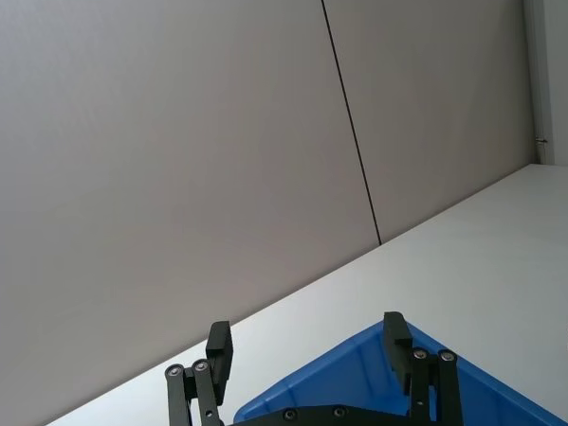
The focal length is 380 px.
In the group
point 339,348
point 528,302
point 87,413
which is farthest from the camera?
point 87,413

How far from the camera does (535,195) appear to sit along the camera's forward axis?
0.665m

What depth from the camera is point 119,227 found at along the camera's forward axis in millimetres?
478

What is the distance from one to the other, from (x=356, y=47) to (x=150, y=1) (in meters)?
0.303

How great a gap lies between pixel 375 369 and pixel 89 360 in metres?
0.367

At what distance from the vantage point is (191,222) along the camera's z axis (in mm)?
517

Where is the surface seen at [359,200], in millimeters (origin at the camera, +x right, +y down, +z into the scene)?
(128, -22, 631)

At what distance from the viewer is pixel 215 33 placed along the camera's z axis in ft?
1.589

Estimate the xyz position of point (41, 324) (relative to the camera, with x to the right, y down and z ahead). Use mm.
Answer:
(-296, 136, 458)

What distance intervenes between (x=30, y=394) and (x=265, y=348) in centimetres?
29.5

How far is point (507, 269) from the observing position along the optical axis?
499mm

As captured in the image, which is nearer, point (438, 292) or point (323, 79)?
point (438, 292)

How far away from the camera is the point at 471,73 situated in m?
0.680

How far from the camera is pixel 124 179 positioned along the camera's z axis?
471 mm

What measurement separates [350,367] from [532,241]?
0.369 m

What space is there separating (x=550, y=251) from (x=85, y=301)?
621 millimetres

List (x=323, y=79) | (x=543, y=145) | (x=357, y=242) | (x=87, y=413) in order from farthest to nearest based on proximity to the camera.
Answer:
1. (x=543, y=145)
2. (x=357, y=242)
3. (x=323, y=79)
4. (x=87, y=413)

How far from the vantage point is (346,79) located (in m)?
0.578

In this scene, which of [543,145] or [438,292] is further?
[543,145]

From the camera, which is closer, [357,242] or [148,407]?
[148,407]

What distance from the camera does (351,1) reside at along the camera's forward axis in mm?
553

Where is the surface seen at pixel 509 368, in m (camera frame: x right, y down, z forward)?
(0.220, 0.152, 0.363)

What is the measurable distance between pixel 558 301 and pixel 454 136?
367mm
